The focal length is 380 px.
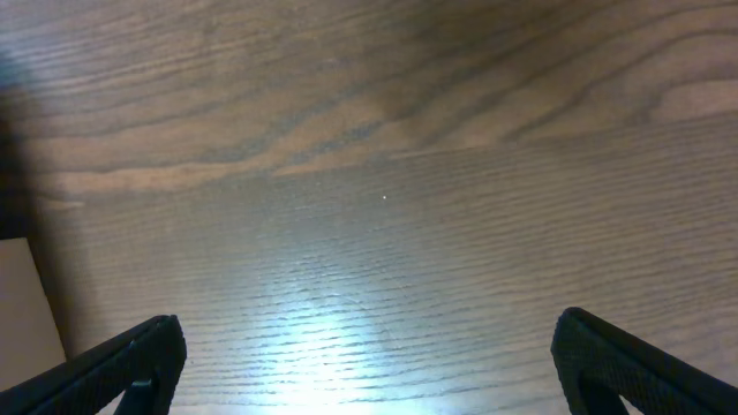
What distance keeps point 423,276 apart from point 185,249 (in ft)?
0.520

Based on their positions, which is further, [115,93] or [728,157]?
[115,93]

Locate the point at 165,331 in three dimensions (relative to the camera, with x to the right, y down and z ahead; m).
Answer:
(-0.047, 0.030, 0.088)

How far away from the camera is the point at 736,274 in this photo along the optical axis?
0.200 m

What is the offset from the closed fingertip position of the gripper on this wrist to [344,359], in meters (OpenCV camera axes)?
(-0.013, 0.062, 0.142)

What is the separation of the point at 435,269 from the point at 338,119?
0.356ft

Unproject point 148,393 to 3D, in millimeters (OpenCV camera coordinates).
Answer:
(-48, 42, 83)

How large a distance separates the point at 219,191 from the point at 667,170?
0.264 metres

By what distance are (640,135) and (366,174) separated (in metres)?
0.154

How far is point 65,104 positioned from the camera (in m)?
0.258

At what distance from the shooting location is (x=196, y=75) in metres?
0.242

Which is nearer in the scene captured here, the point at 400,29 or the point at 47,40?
the point at 400,29

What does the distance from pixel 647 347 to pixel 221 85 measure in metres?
0.247

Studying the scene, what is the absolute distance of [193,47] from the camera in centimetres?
24.1

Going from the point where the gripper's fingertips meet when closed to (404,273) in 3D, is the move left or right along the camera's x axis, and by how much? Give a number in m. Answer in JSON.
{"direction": "right", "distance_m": 0.024}

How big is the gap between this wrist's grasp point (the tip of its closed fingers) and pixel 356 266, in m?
0.138

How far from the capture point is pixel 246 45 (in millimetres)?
236

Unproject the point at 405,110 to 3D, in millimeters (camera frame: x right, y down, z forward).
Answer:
(24, -57, 223)

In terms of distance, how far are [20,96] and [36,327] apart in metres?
0.164

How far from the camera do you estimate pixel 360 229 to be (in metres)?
0.231

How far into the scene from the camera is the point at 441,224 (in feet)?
0.732

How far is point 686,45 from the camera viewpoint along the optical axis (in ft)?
0.651

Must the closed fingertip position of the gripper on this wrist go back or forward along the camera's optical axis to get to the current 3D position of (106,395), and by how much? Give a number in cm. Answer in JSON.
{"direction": "back", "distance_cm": 2.6}

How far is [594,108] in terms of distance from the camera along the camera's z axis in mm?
207

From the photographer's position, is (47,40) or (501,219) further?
(47,40)
